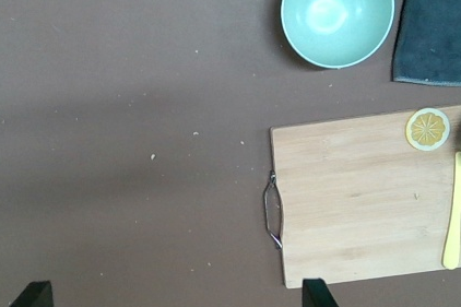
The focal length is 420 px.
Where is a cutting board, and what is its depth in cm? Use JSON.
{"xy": [365, 199], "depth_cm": 58.0}
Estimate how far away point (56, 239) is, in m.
0.598
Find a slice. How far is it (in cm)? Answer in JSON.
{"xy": [428, 125], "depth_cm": 55.8}
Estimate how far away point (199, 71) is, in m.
0.554
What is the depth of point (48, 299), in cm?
14.4
